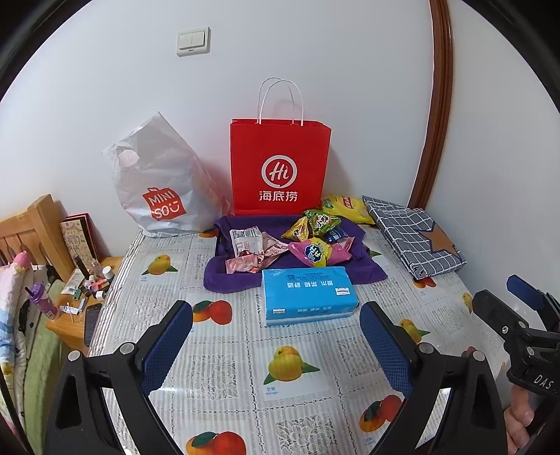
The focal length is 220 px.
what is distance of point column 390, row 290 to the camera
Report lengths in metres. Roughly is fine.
0.42 m
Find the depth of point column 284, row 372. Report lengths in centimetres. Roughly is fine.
28 cm
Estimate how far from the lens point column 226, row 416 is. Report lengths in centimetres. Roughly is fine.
22 cm
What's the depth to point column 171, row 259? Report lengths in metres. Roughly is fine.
0.46 m
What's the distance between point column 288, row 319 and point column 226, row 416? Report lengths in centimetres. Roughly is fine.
19 cm
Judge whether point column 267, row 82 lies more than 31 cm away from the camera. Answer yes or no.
yes
